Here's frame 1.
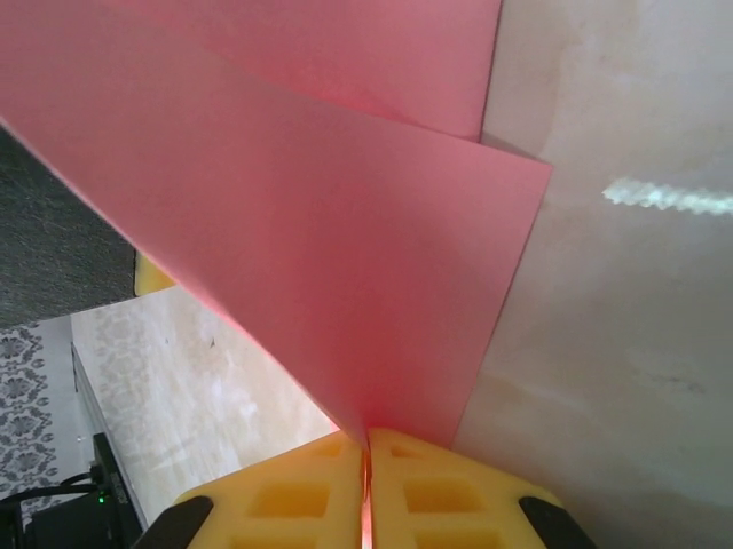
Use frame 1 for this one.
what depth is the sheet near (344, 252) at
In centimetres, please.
7.7 cm
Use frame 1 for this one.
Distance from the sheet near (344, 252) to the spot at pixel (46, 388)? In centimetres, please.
69.3 cm
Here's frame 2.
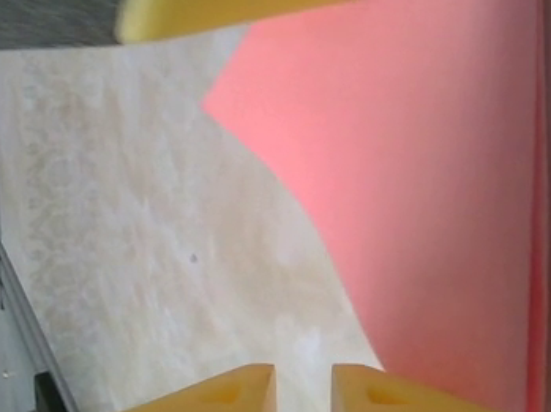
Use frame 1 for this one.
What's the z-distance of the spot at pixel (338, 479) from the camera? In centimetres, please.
6.9 cm
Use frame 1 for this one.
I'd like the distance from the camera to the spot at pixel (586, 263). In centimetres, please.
6.3 cm
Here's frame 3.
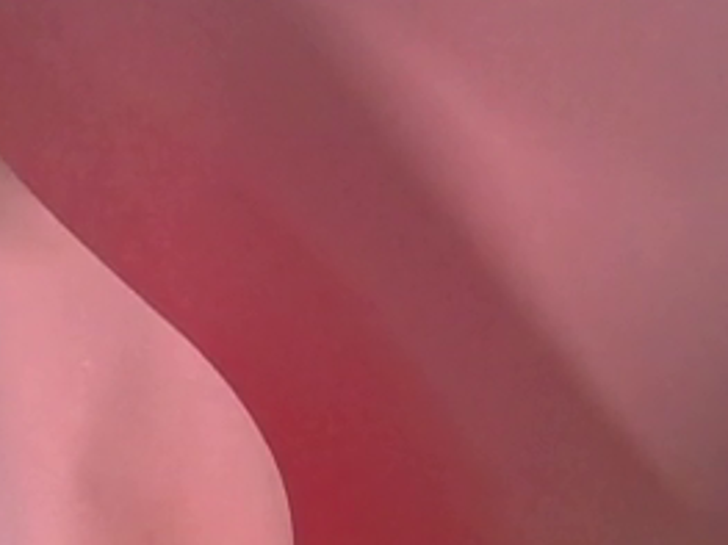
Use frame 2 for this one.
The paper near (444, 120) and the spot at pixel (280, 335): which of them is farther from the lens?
the spot at pixel (280, 335)
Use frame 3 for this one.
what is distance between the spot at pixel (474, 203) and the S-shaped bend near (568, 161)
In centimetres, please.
1.0 cm
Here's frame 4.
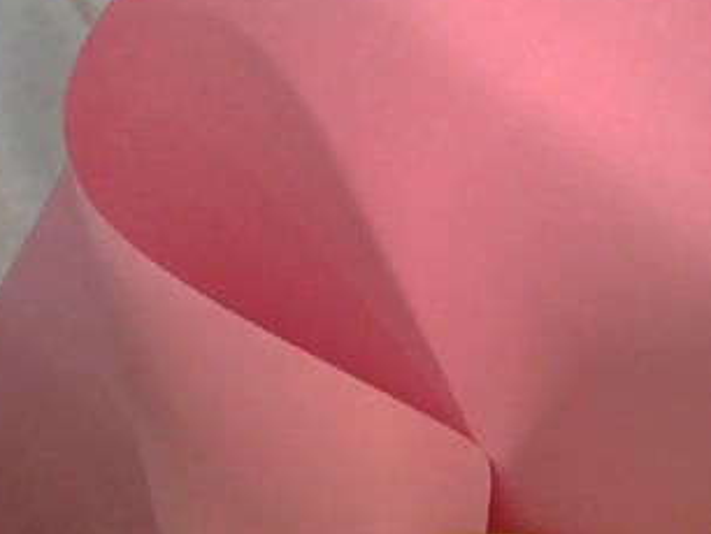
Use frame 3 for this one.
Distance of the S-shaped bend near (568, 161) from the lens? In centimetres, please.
9.6 cm
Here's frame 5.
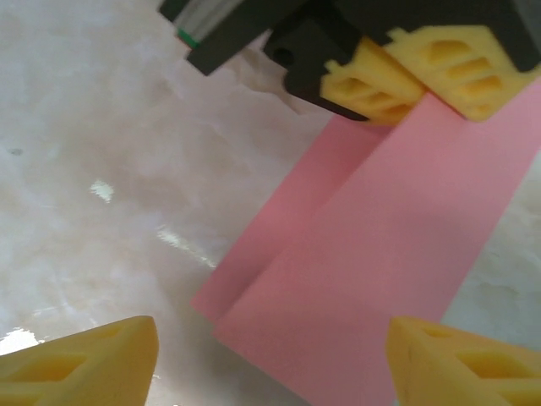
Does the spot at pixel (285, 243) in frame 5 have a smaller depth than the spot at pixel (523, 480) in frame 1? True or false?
false
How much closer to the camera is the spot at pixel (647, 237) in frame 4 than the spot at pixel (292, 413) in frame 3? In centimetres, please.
4.4 cm
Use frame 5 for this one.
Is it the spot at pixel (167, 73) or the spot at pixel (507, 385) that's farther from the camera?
the spot at pixel (167, 73)
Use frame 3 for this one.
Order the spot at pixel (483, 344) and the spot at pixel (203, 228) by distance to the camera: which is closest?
the spot at pixel (483, 344)
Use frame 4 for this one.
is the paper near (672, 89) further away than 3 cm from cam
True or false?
true
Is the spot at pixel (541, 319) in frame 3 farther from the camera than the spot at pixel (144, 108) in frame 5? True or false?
false
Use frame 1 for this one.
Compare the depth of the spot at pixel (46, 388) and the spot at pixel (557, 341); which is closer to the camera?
the spot at pixel (557, 341)
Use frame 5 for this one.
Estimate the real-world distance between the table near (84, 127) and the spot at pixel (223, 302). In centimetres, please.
10.3 cm
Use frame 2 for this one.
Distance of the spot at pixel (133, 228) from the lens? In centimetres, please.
26.6 cm
